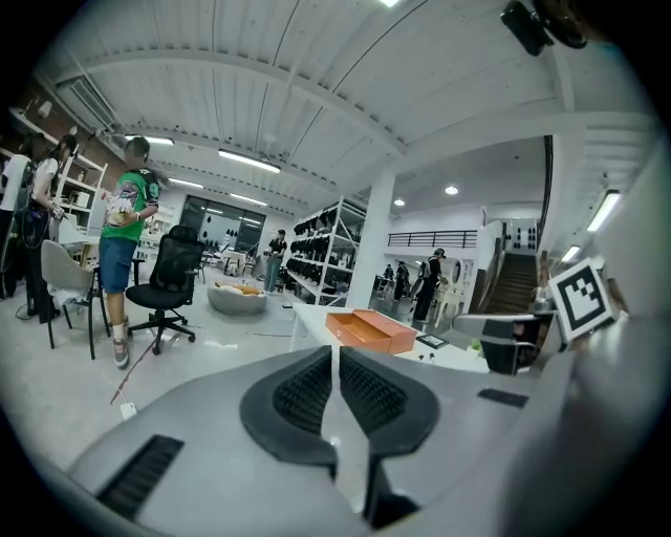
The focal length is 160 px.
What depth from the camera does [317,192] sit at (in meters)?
4.308

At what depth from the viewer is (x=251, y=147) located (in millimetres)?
2535

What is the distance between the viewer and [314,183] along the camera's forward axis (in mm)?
3391

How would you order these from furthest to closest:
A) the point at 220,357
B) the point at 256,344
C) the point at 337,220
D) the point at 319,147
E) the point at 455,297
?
1. the point at 455,297
2. the point at 319,147
3. the point at 337,220
4. the point at 256,344
5. the point at 220,357

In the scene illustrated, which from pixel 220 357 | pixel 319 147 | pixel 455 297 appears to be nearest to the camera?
pixel 220 357

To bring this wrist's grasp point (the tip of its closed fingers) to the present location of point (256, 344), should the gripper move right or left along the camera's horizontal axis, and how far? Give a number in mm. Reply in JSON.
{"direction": "left", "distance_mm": 895}

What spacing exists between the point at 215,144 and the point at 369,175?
3.204 meters

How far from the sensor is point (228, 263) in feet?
16.164

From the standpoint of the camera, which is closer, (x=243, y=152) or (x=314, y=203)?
(x=243, y=152)

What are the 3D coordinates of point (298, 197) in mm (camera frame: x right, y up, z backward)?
(-1216, 2369, -4986)

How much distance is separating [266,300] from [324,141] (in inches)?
112.14

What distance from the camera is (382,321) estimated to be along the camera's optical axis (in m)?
0.614

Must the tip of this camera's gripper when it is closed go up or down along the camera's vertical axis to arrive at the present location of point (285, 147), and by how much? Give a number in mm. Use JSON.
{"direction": "up", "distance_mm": 2327}

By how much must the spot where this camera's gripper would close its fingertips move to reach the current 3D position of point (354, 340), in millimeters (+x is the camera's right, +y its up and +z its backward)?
(56, -174, -360)

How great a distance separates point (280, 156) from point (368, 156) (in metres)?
1.815

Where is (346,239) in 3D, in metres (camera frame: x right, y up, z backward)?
(0.177, 0.424, -2.315)

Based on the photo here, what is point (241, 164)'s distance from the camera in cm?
319.8

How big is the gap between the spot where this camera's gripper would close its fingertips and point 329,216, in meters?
2.262

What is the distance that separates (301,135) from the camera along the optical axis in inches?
84.15

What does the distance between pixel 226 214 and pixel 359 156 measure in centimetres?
501.5

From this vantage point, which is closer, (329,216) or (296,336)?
(296,336)

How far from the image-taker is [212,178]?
3866 mm

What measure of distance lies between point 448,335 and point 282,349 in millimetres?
1677

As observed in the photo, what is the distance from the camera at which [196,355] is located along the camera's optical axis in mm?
1060

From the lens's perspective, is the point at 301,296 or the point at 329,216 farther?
the point at 301,296

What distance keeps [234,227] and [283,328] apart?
4.745m

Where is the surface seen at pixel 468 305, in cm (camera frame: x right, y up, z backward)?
(253.2, -71.3, -244.2)
